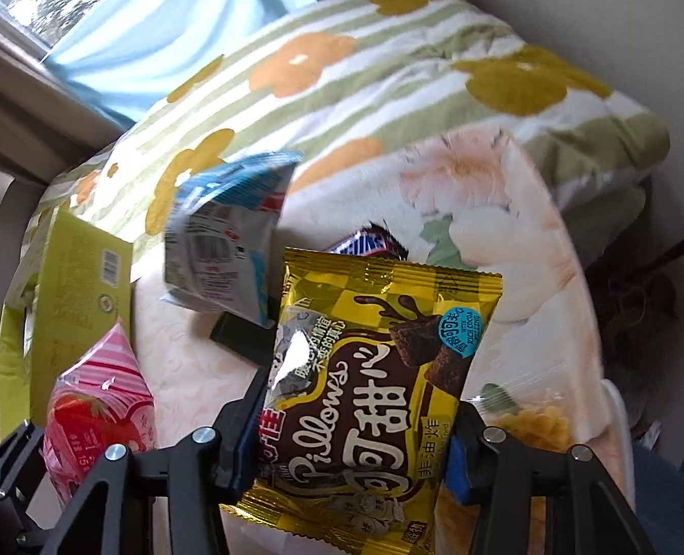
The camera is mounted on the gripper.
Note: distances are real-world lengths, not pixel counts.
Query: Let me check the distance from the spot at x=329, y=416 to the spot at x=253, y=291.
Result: 0.129 m
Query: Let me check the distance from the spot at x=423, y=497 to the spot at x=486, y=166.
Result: 0.205 m
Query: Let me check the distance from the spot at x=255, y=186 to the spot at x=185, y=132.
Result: 0.751 m
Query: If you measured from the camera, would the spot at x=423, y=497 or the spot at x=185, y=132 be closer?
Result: the spot at x=423, y=497
